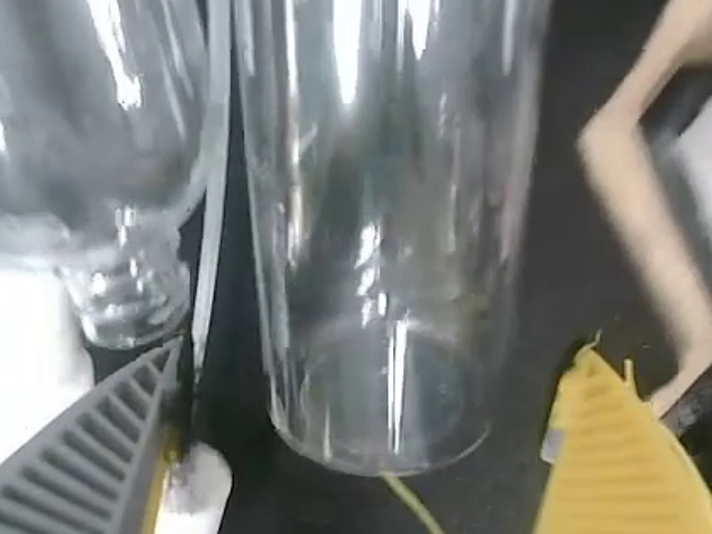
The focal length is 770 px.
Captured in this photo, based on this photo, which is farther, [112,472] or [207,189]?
[207,189]

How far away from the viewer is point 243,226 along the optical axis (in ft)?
0.481

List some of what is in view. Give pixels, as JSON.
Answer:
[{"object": "bare bottle", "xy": [383, 148]}]

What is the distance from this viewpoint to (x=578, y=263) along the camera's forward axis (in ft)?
0.520

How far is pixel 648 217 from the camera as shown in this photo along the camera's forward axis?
15.6 centimetres

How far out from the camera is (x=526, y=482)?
0.610ft

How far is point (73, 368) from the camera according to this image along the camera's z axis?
152mm

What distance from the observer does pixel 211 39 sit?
0.127 m

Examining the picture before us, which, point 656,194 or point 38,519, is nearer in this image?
point 38,519

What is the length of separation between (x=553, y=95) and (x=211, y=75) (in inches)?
2.39

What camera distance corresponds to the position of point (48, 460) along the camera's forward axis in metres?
0.096

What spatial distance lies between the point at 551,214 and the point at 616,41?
3.3cm

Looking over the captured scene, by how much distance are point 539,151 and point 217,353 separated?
75 mm

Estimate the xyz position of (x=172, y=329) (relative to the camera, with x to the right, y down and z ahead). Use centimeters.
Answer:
(-3.7, 1.3, 15.3)

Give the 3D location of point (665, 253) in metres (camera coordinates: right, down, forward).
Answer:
(0.061, -0.003, 0.160)

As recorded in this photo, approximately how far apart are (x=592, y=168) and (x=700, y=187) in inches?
0.72

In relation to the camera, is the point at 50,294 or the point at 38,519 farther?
the point at 50,294

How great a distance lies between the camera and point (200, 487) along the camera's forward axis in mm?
164
